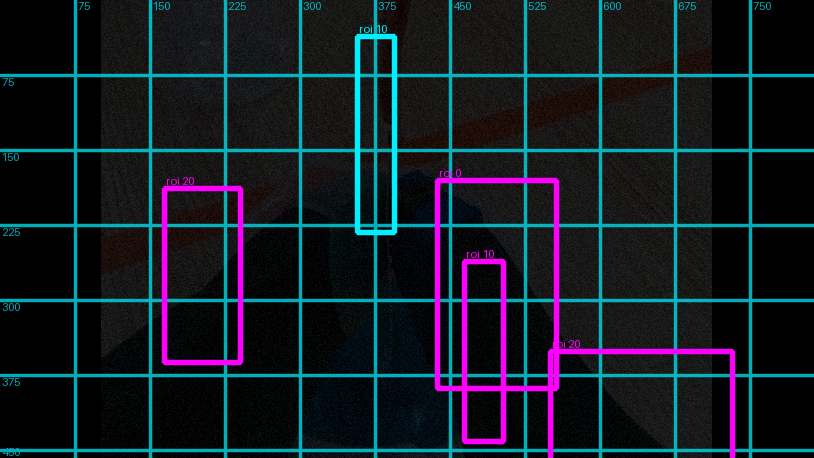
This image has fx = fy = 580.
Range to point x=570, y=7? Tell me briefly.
It's about 0.405 m away.
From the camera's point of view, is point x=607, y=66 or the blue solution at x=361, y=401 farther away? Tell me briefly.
Farther: point x=607, y=66
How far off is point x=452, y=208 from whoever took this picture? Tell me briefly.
I'd say 0.105 m.
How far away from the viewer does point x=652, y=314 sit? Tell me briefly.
0.260 m, roughly.
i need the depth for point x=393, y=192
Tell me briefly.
0.117 m or so.
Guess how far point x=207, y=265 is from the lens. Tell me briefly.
Estimated at 0.271 m.
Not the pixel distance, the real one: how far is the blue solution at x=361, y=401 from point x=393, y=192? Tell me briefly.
Around 0.135 m.
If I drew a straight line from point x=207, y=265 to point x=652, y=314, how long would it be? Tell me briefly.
0.202 m or so.
